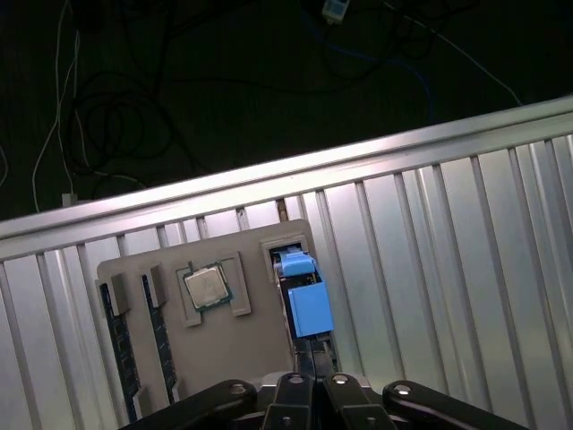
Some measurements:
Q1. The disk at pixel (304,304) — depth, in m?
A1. It's 0.189 metres away.

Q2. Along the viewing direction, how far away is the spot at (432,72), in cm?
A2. 118.1 centimetres.

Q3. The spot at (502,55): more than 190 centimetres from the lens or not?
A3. nope

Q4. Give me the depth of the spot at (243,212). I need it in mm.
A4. Roughly 351 millimetres from the viewpoint.

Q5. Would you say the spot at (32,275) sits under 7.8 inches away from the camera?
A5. nope

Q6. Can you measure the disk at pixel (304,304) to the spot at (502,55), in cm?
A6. ~137.8 centimetres

